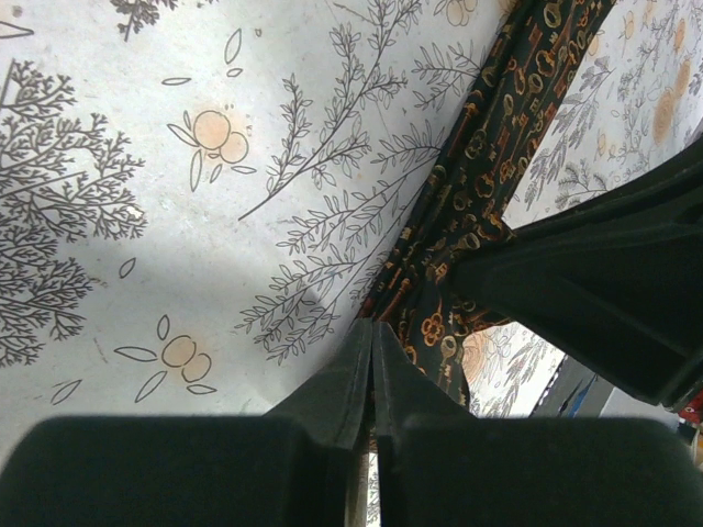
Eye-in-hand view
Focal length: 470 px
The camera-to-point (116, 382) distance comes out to 4.9 inches.
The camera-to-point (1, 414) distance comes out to 4.3 inches.
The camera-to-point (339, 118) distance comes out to 5.9 inches.
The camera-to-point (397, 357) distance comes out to 4.2 inches.
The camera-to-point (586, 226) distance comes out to 5.9 inches.
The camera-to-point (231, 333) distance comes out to 5.7 inches.
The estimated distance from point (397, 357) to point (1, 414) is 3.5 inches.
